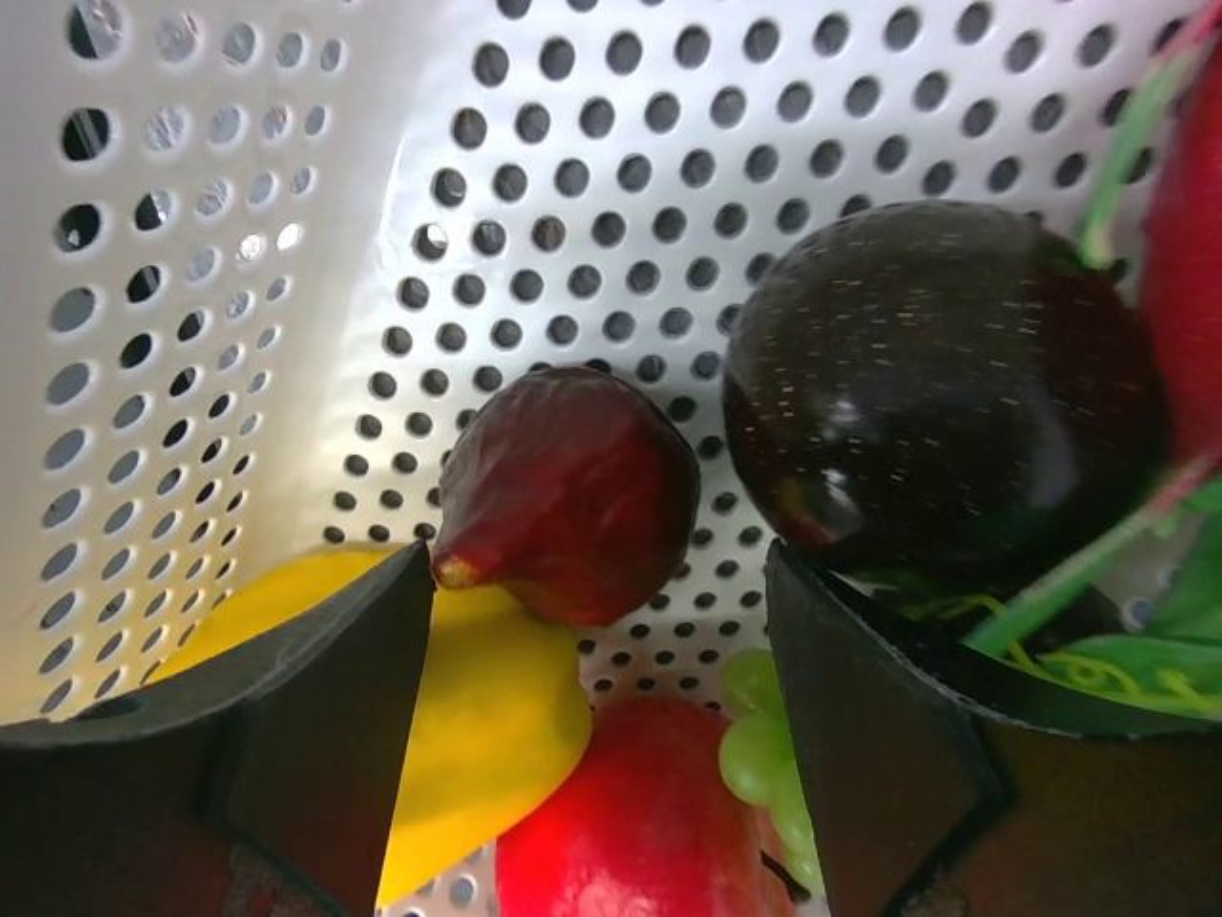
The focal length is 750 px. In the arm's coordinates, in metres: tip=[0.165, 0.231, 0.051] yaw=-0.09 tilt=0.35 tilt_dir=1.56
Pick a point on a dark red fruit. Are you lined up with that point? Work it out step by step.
Dark red fruit: pixel (569, 478)
Going straight down, the gripper lands at: (598, 564)
Gap right in the image ≈ -0.004 m
Gap up in the image ≈ 0.025 m
Image right, in the arm's axes = (cos(yaw), sin(yaw)) = (cos(-0.09), sin(-0.09)) = (0.996, -0.090)
Image up, in the arm's axes = (-sin(yaw), cos(yaw)) = (0.090, 0.996)
Move = gap right × image right + gap up × image up = -0.004 × (0.996, -0.090) + 0.025 × (0.090, 0.996) = (-0.002, 0.025) m
Target = tip + move = (0.165, 0.231) + (-0.002, 0.025) = (0.163, 0.256) m
Length of the move = √((-0.002)² + 0.025²) = 0.025 m
Lined up (within 0.02 m)? 0.025 ≥ 0.02, so no
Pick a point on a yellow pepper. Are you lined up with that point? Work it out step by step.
Yellow pepper: pixel (499, 740)
Going straight down, the gripper lands at: (598, 564)
Gap right in the image ≈ -0.017 m
Gap up in the image ≈ -0.022 m
Image right, in the arm's axes = (cos(yaw), sin(yaw)) = (cos(-0.09), sin(-0.09)) = (0.996, -0.090)
Image up, in the arm's axes = (-sin(yaw), cos(yaw)) = (0.090, 0.996)
Move = gap right × image right + gap up × image up = -0.017 × (0.996, -0.090) + (-0.022) × (0.090, 0.996) = (-0.019, -0.020) m
Target = tip + move = (0.165, 0.231) + (-0.019, -0.020) = (0.146, 0.211) m
Length of the move = √((-0.019)² + (-0.020)²) = 0.028 m
Lined up (within 0.02 m)? 0.028 ≥ 0.02, so no
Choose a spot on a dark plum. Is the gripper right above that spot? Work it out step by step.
Dark plum: pixel (944, 402)
Going straight down, the gripper lands at: (598, 564)
Gap right in the image ≈ 0.050 m
Gap up in the image ≈ 0.047 m
Image right, in the arm's axes = (cos(yaw), sin(yaw)) = (cos(-0.09), sin(-0.09)) = (0.996, -0.090)
Image up, in the arm's axes = (-sin(yaw), cos(yaw)) = (0.090, 0.996)
Move = gap right × image right + gap up × image up = 0.050 × (0.996, -0.090) + 0.047 × (0.090, 0.996) = (0.054, 0.042) m
Target = tip + move = (0.165, 0.231) + (0.054, 0.042) = (0.219, 0.273) m
Length of the move = √(0.054² + 0.042²) = 0.068 m
Lined up (within 0.02 m)? 0.068 ≥ 0.02, so no
